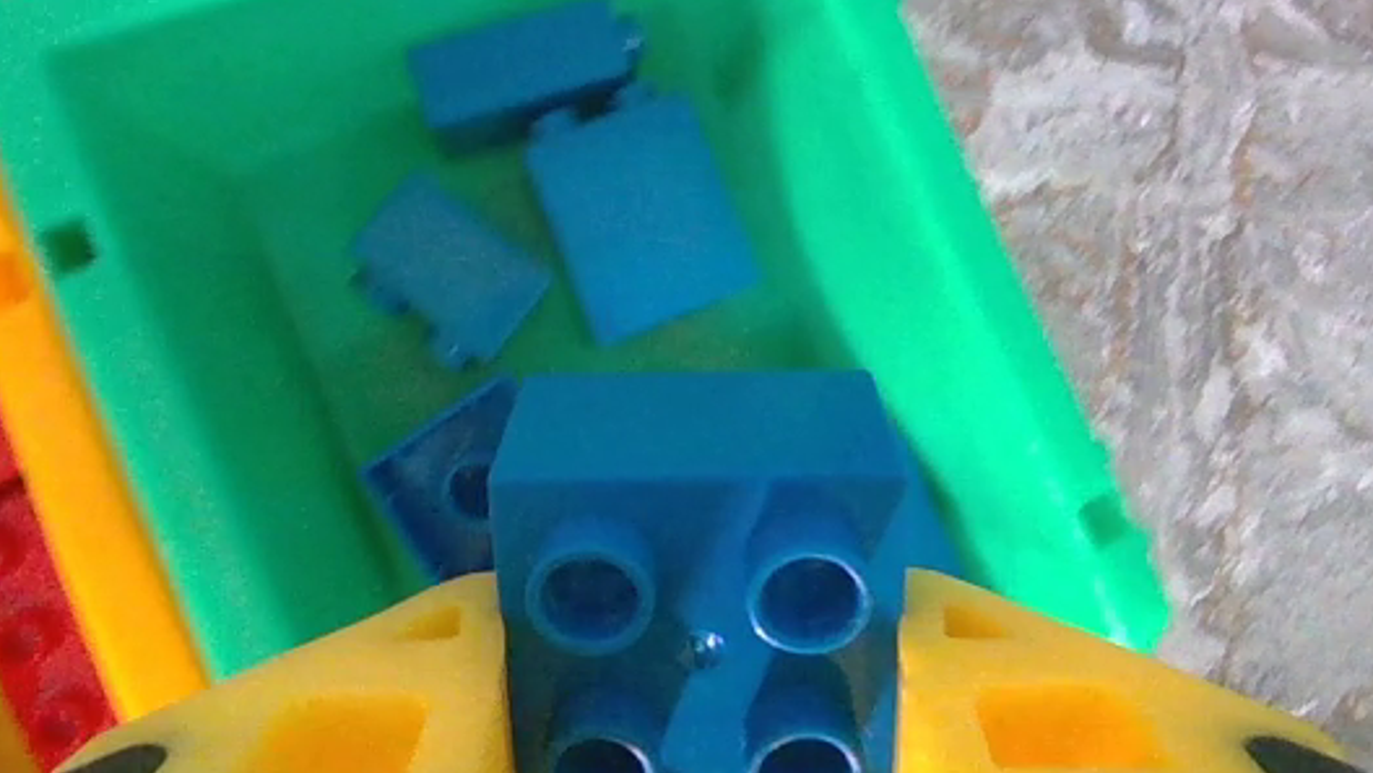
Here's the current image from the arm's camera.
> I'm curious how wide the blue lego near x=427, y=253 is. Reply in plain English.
To fit around the blue lego near x=427, y=253, the fingers should spread 19 millimeters.
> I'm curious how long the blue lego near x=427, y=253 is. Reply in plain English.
The longest measurement of the blue lego near x=427, y=253 is around 32 millimeters.
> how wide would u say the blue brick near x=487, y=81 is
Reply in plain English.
The blue brick near x=487, y=81 has a width of 17 millimeters.
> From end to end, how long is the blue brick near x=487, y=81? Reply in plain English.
Along its longest axis, the blue brick near x=487, y=81 measures 41 millimeters.
